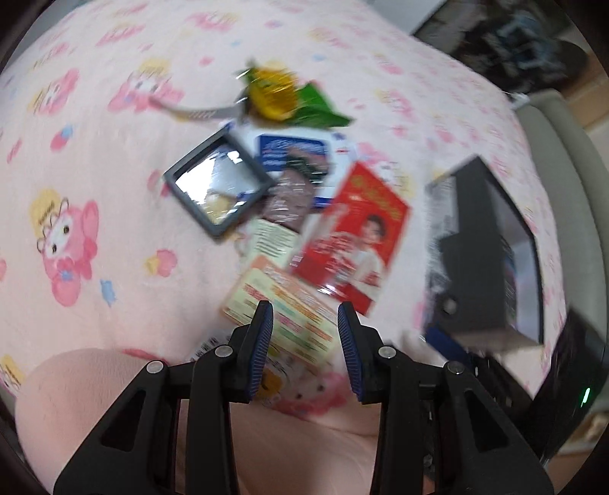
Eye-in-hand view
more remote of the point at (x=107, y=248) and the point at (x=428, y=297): The point at (x=428, y=297)
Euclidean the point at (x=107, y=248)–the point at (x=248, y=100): 18.1 centimeters
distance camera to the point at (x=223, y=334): 16.4 centimeters
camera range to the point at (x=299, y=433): 16.6 centimeters
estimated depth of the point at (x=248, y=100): 18.9 centimeters
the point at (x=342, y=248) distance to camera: 20.9 centimeters
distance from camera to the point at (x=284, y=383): 18.3 centimeters
